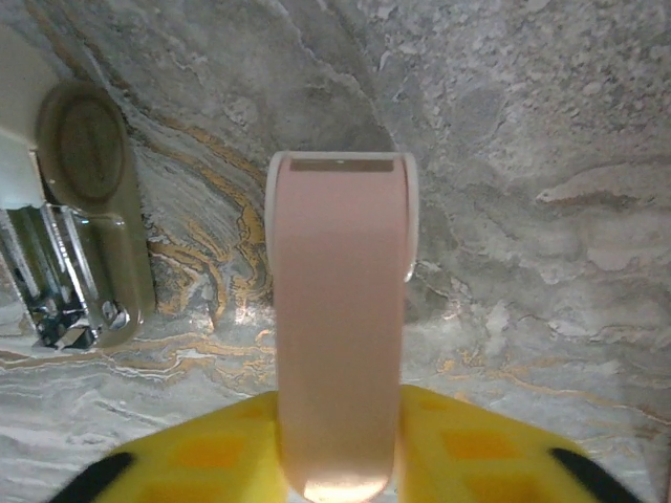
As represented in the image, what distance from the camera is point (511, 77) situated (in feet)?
0.273

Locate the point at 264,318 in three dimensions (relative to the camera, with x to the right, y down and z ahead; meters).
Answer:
(-0.020, 0.018, 0.111)

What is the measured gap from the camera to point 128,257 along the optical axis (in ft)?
0.317

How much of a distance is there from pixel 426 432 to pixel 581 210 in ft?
0.206

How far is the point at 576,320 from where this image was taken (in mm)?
106

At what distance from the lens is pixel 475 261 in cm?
10.1

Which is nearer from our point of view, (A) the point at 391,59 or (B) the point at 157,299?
(A) the point at 391,59

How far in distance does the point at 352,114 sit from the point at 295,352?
2.02 inches

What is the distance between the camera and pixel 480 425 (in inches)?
2.81

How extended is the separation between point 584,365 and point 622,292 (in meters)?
0.023

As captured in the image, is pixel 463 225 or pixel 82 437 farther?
pixel 82 437

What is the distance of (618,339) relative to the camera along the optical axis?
0.353 feet

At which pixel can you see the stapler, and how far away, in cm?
[342,315], 6.9 cm

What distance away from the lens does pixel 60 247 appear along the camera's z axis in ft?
0.278

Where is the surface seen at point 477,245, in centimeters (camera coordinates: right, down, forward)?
(3.4, -0.2, 9.9)

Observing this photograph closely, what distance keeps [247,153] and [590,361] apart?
4.15 inches

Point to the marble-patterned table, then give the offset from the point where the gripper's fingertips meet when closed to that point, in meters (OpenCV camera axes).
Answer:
(523, 158), offset (0.040, -0.056, -0.003)

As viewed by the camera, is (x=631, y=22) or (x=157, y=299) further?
(x=157, y=299)

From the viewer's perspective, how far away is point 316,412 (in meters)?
0.073
